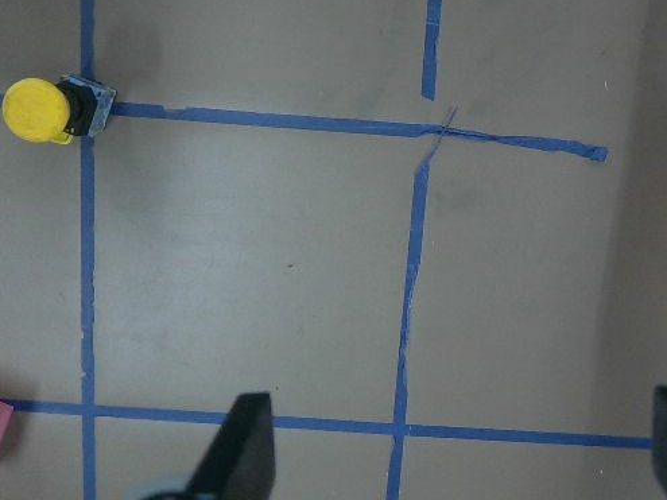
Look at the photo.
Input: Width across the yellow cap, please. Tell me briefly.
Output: The estimated width of the yellow cap is 1.5 inches.
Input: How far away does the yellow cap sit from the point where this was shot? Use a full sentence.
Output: As far as I can tell, the yellow cap is 14.5 inches from the camera.
